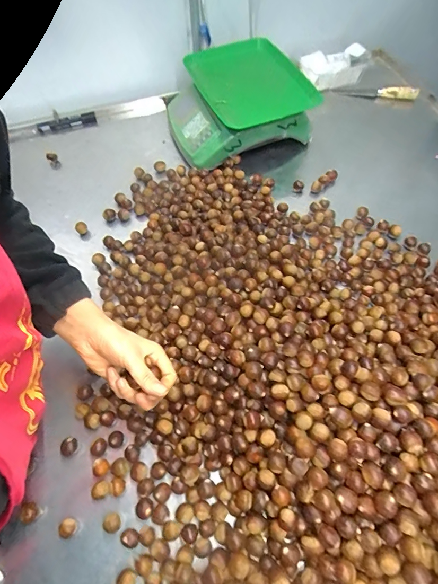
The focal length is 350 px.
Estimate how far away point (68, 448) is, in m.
0.482
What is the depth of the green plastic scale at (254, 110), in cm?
80.5
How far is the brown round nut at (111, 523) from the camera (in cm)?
44.9
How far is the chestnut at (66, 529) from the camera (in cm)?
44.6
